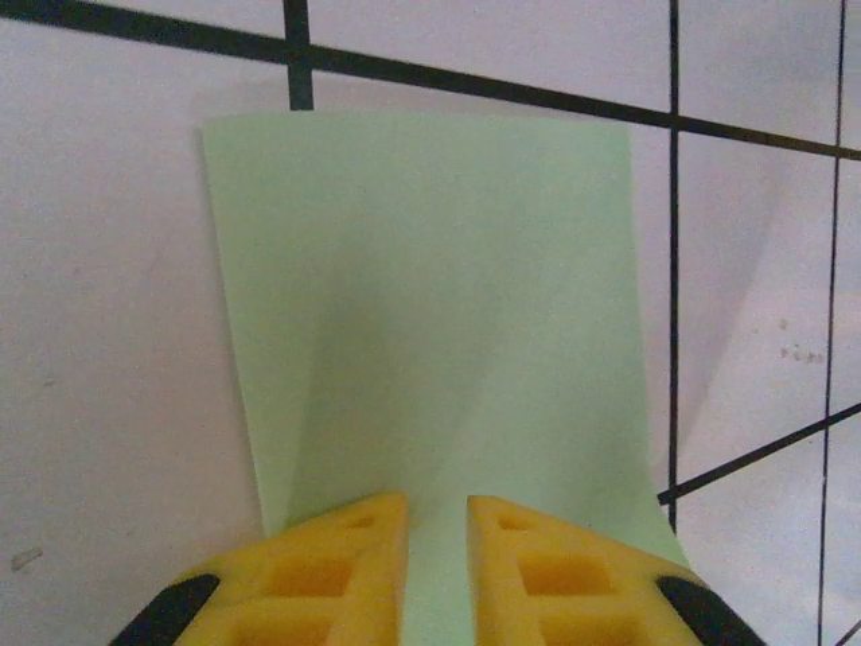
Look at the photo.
[request] I'm trying to aim at the light green paper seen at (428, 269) — tell me the sideways and up/down shift. Answer in a sentence.
[reply] Move 0.1cm to the left and 3.8cm up to align with the light green paper.
[request] What's the approach distance from the fingertips to the light green paper? Tell me briefly.
[reply] About 2.4cm.
